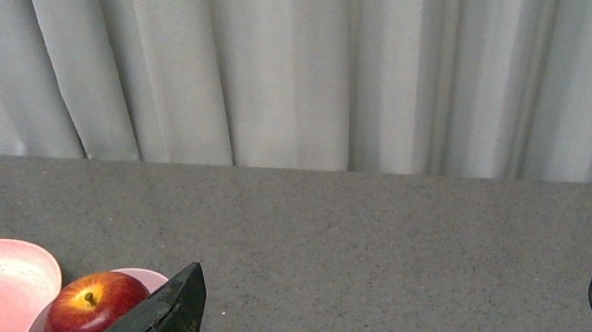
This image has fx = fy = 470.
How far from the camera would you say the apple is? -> 36.8 centimeters
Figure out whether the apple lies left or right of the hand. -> left
